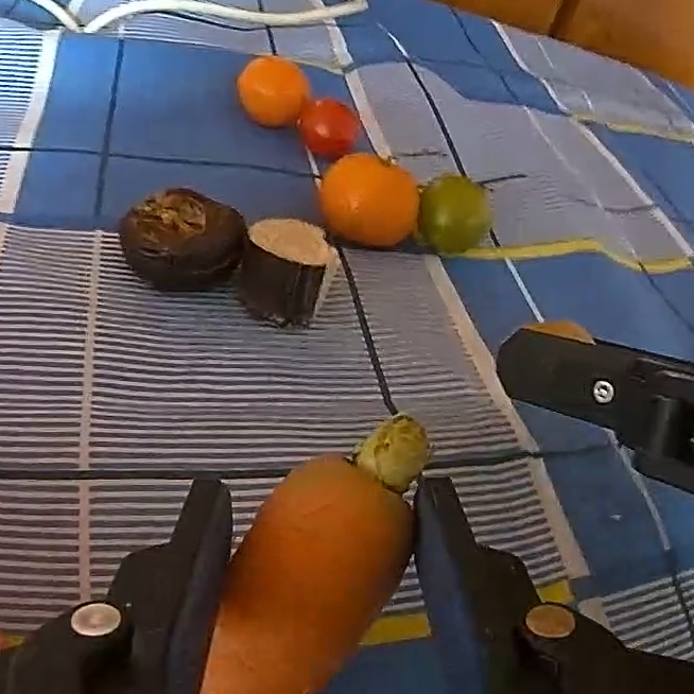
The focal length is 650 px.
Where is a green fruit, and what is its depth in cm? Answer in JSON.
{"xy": [451, 204], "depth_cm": 26.0}
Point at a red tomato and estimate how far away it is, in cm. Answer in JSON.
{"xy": [327, 127], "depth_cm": 29.4}
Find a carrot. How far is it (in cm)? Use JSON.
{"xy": [322, 558], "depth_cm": 10.5}
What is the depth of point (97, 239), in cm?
22.6
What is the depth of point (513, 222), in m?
0.30
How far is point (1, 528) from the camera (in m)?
0.14
